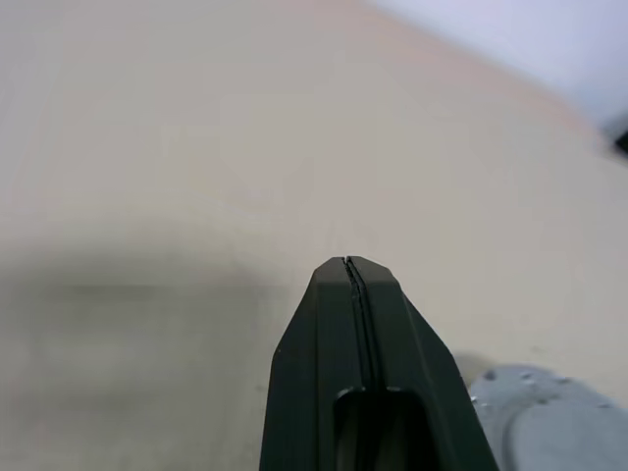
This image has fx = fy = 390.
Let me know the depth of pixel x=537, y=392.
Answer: Maybe 16.3 centimetres.
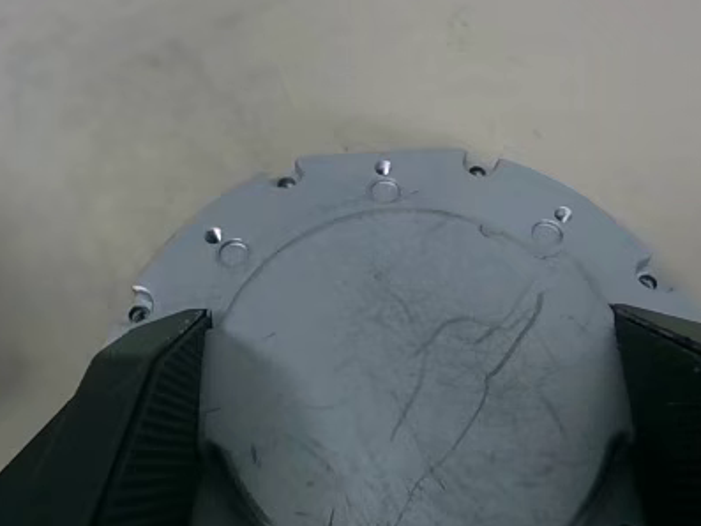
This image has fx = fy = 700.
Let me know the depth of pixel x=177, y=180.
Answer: Maybe 15.2 centimetres.
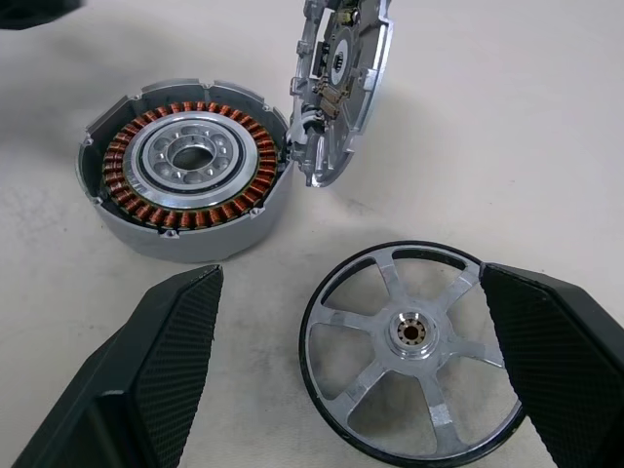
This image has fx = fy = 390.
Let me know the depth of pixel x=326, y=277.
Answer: Maybe 15.7 centimetres.
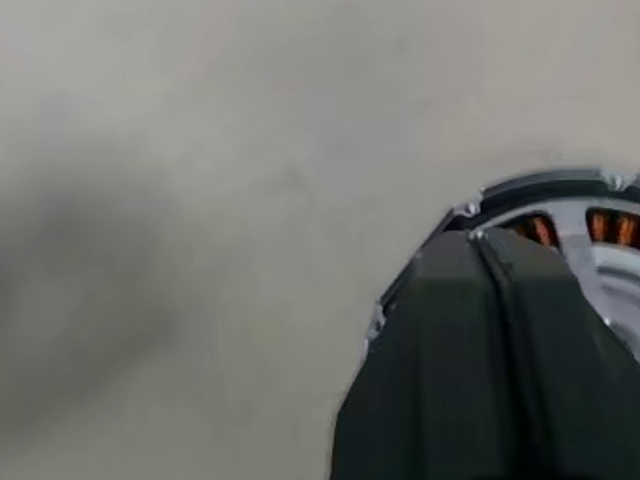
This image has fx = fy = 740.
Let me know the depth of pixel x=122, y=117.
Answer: Maybe 22.5 centimetres.
